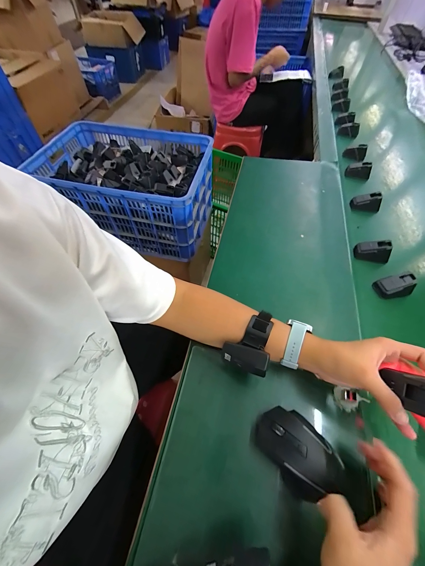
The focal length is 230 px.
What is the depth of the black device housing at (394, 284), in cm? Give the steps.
Edges: (374, 290), (416, 283)
Real size ≈ 8.6 cm
Size in the image = √((416 − 374)² + (290 − 283)²) = 43 px
Depth = focal length × real size / size in the image = 230 × 8.6 / 43 = 46.0 cm
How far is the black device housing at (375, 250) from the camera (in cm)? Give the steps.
Edges: (353, 249), (391, 252)
Real size ≈ 8.5 cm
Size in the image = √((391 − 353)² + (252 − 249)²) = 38 px
Depth = focal length × real size / size in the image = 230 × 8.5 / 38 = 51.4 cm
